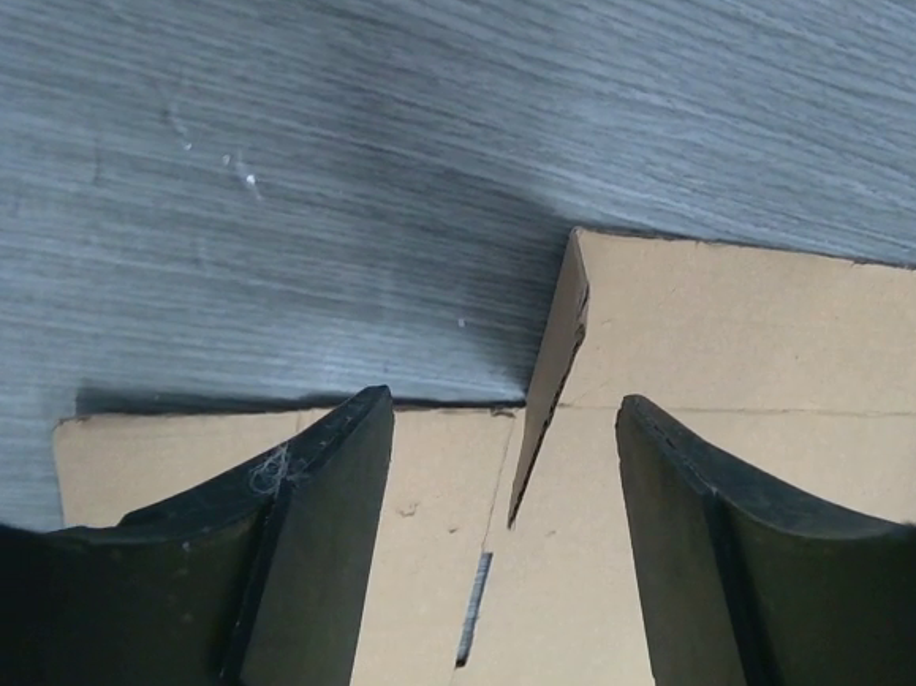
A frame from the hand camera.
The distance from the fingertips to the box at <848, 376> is 152 mm.
